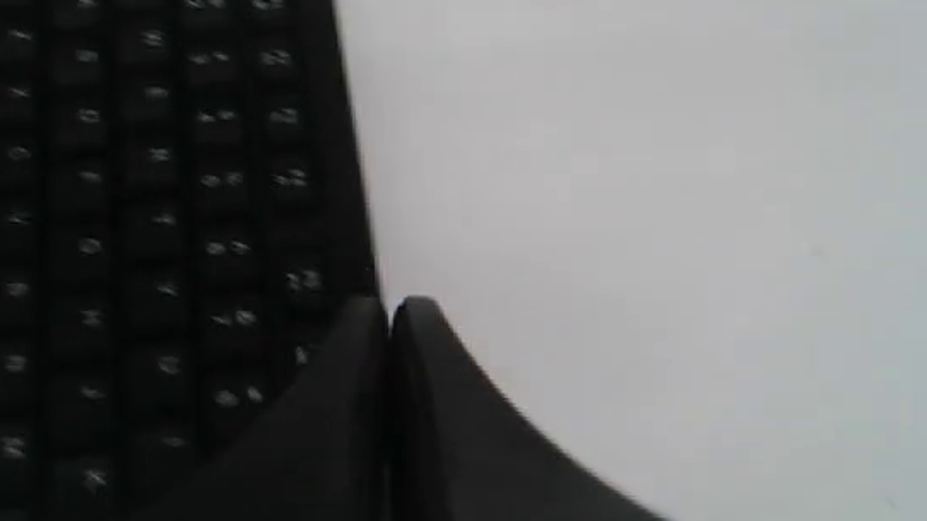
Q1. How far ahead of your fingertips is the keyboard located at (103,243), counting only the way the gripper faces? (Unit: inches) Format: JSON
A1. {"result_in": 4.0}

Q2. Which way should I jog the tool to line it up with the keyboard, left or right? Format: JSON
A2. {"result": "left"}

